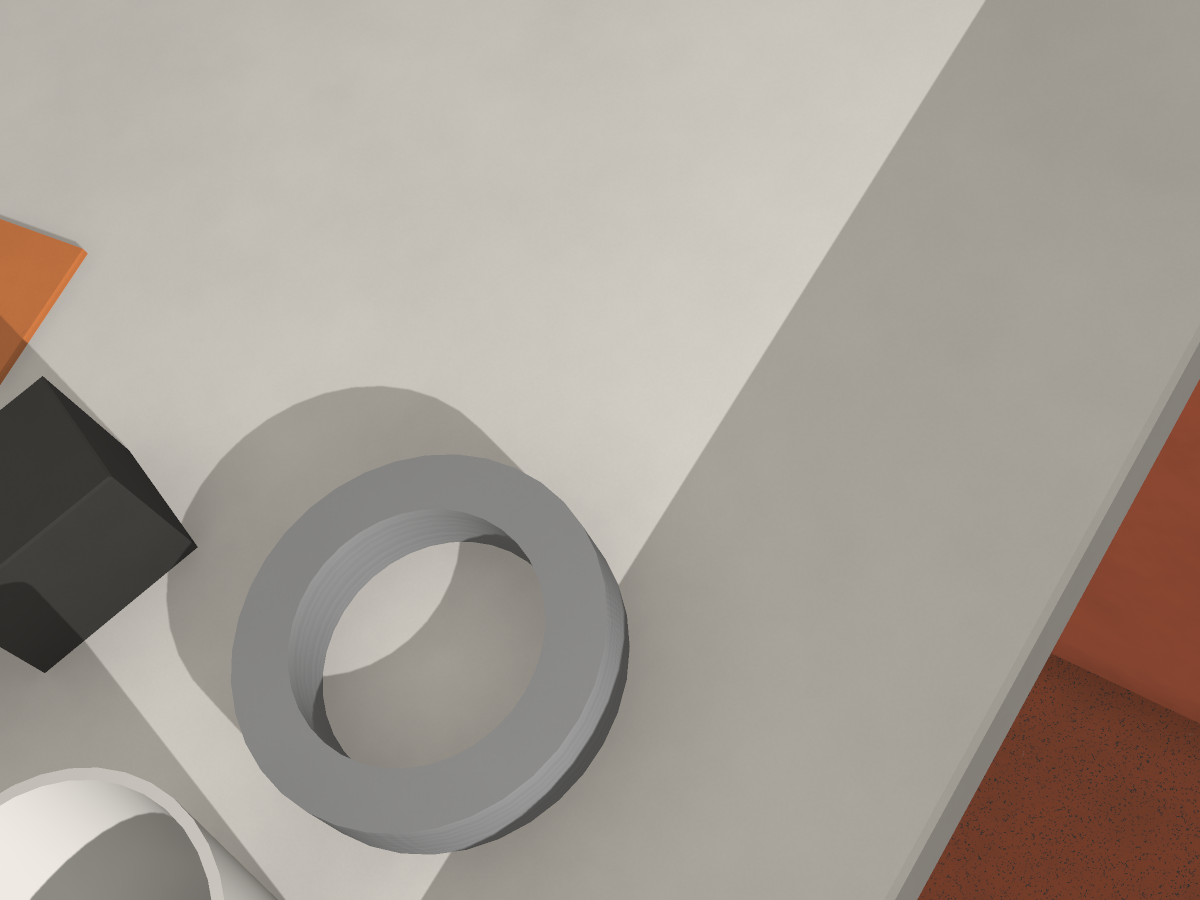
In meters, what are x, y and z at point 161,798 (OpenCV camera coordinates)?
(-0.102, 0.081, 0.386)

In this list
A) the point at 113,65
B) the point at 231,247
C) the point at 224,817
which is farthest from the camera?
the point at 113,65

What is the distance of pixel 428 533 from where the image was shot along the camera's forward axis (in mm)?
493

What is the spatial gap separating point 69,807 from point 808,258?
263 millimetres

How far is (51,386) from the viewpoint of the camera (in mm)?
502

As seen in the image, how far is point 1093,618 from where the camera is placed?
1.185 m

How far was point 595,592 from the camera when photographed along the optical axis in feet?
1.484

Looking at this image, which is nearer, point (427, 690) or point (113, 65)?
point (427, 690)

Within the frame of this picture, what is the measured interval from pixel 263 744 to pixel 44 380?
0.133 metres

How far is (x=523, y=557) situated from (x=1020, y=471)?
0.471 ft

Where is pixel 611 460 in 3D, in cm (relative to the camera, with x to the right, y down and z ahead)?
(0.3, 0.3, 49.7)

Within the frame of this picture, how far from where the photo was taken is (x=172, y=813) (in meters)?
0.384

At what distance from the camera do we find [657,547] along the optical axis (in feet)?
1.576

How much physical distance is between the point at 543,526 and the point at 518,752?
0.065 m

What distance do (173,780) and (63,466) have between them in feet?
0.319

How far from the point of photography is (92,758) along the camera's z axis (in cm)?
50.0

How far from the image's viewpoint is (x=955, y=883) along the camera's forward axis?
1250 millimetres

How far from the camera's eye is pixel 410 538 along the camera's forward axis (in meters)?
0.494

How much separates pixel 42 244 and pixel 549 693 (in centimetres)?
27.7

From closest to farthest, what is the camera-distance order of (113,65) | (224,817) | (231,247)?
(224,817), (231,247), (113,65)

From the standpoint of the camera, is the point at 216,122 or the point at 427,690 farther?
the point at 216,122

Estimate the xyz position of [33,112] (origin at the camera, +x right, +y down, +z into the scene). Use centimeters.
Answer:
(-21.5, -12.8, 63.1)
